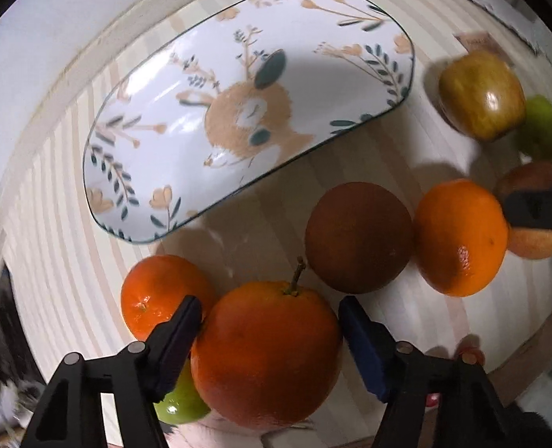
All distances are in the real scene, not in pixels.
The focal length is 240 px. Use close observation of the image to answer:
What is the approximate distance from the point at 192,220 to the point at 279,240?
65 millimetres

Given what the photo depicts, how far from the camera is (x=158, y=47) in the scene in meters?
0.191

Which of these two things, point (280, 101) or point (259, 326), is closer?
point (259, 326)

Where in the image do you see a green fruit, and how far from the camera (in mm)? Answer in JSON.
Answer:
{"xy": [180, 404], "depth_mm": 124}

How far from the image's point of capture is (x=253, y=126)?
15.3 centimetres

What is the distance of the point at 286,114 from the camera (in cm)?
14.9

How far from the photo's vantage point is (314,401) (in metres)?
0.080

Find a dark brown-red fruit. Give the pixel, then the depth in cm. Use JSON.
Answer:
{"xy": [358, 237], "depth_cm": 9.8}

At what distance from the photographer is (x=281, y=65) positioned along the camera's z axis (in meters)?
0.150

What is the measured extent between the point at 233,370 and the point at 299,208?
0.103m

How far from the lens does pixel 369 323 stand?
0.278ft

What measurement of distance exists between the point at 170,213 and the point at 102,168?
0.319 feet

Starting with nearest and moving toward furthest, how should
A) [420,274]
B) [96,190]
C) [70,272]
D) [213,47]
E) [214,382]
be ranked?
[214,382]
[420,274]
[213,47]
[96,190]
[70,272]

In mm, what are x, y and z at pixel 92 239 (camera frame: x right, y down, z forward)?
(-186, 13, 194)

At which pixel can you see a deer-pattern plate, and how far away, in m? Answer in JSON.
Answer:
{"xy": [251, 100], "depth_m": 0.155}

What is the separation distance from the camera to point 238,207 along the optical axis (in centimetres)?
16.0

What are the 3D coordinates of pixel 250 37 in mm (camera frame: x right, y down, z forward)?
(-19, -151, 152)

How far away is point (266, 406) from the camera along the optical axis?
0.074 meters

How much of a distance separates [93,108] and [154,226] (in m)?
0.201

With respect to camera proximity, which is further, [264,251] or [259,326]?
[264,251]
